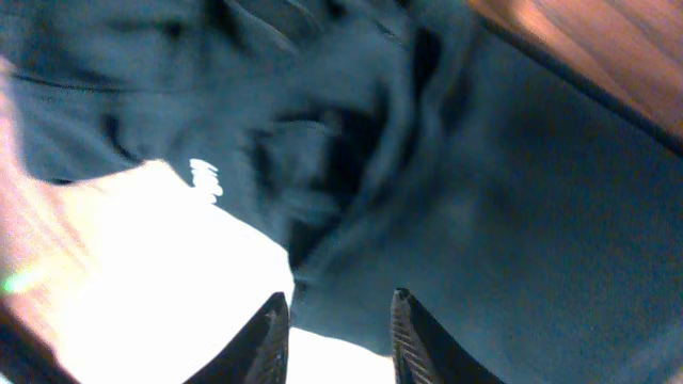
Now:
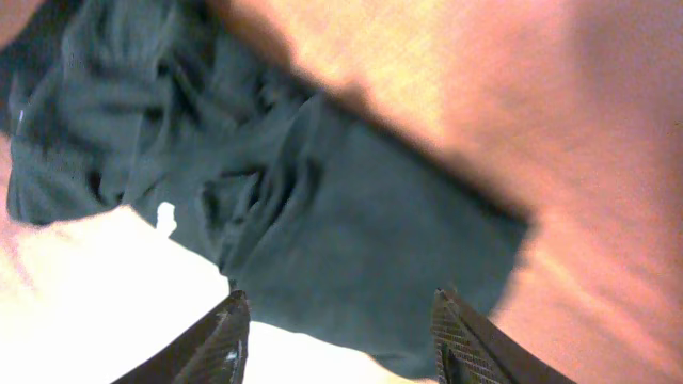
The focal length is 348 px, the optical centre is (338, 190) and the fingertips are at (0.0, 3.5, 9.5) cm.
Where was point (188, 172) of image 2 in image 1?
[228, 116]
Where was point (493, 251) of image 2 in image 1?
out of view
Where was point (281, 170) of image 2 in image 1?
[364, 110]
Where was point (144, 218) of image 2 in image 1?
[180, 175]
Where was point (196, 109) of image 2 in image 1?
[237, 22]
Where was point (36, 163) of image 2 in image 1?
[38, 108]
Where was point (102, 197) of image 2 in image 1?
[126, 150]
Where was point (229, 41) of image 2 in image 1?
out of view
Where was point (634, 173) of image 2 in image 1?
out of view
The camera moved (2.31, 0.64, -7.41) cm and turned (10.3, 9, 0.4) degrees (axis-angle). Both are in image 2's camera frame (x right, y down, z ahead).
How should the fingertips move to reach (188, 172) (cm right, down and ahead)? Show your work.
Match in image 1: (228, 116)
Lens distortion: small
With the camera's turn undone = (228, 116) rotated by (-10.3, -9, -0.4) degrees = (167, 178)
Disparity in x = 167 - 188 = -21 px
Pixels from centre = 167 - 338 = -171 px
Depth = (focal length * move right - pixels from centre * move ahead) / disparity = (348 * 2.31 - (-171) * (-7.41)) / (-21) = (803.88 - 1267.11) / (-21) = -463.23 / (-21) = 22.1 cm
Right of the camera = (x - centre x) * depth / focal length = (188 - 338) * 22.1 / 348 = -9.5 cm
Down from the camera = (y - centre y) * depth / focal length = (172 - 190) * 22.1 / 348 = -1.1 cm
Offset = (right, down, depth) - fingertips = (-9.5, -1.1, 22.1) - (0.0, 3.5, 9.5) = (-9.5, -4.6, 12.6) cm
If I closed now, would that point be between the fingertips? no
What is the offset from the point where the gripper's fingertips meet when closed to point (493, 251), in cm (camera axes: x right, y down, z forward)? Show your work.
Match in image 1: out of view, so can't triangulate
Estimated depth ~ 21.7 cm
Right of the camera = (x - centre x) * depth / focal length = (493 - 338) * 21.7 / 348 = 9.7 cm
Down from the camera = (y - centre y) * depth / focal length = (251 - 190) * 21.7 / 348 = 3.8 cm
Offset = (right, down, depth) - fingertips = (9.7, 3.8, 21.7) - (0.0, 3.5, 9.5) = (9.7, 0.3, 12.2) cm
If I closed now, would that point be between the fingertips? no
